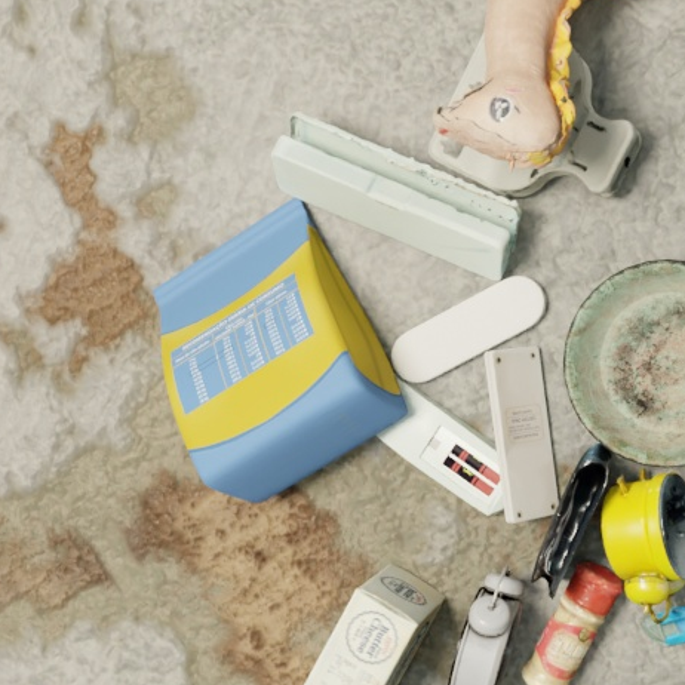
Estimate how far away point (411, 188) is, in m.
1.032
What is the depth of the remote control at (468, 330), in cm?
109.1
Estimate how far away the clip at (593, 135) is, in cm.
105.2
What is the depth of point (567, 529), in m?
1.035
